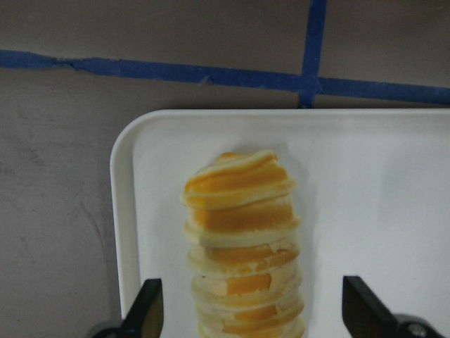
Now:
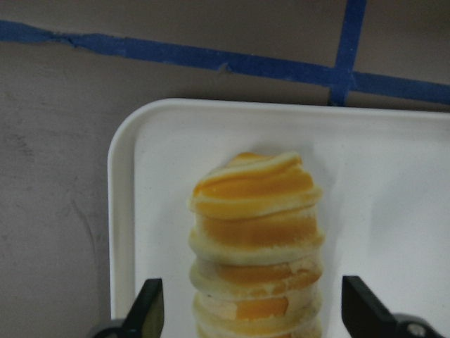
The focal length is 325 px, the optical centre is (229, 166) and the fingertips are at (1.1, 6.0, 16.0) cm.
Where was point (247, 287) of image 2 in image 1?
[235, 266]
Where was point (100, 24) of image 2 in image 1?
[97, 50]
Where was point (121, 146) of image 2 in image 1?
[120, 153]
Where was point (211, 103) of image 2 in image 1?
[196, 112]
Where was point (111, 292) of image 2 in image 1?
[119, 281]
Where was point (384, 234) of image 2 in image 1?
[356, 217]
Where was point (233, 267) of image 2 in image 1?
[221, 249]
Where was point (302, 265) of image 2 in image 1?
[281, 245]
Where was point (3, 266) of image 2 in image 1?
[22, 264]
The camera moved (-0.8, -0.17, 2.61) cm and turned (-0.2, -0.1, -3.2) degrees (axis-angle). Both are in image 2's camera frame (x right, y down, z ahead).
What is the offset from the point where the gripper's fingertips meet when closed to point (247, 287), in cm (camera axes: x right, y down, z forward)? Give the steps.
Same point in image 1: (235, 266)
Lens distortion: small
With the camera's turn undone = (235, 266) rotated by (0.2, 0.1, 3.2) degrees = (230, 265)
Parallax in y = 265 - 287 = -22 px
Pixels from centre = 265 - 166 = 99 px
Depth = (focal length * move down - pixels from centre * move ahead) / parallax = (325 * (-0.17) - 99 * 2.61) / (-22) = (-55.25 - 258.39) / (-22) = -313.64 / (-22) = 14.3 cm
Right of the camera = (x - centre x) * depth / focal length = (247 - 229) * 14.3 / 325 = 0.8 cm
Down from the camera = (y - centre y) * depth / focal length = (287 - 166) * 14.3 / 325 = 5.3 cm
Offset = (right, down, depth) - fingertips = (0.8, 5.3, 14.3) - (1.1, 6.0, 16.0) = (-0.3, -0.7, -1.7) cm
Between the fingers? yes
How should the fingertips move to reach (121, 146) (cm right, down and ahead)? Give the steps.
Same point in image 1: (120, 153)
Lens distortion: small
With the camera's turn undone = (120, 153) rotated by (0.2, 0.1, 3.2) degrees = (122, 146)
Parallax in x = 122 - 121 = 1 px, too small to triangulate
Estimated depth: about 16.5 cm
Right of the camera = (x - centre x) * depth / focal length = (121 - 229) * 16.5 / 325 = -5.5 cm
Down from the camera = (y - centre y) * depth / focal length = (146 - 166) * 16.5 / 325 = -1.0 cm
Offset = (right, down, depth) - fingertips = (-5.5, -1.0, 16.5) - (1.1, 6.0, 16.0) = (-6.6, -7.0, 0.5) cm
Between the fingers? no
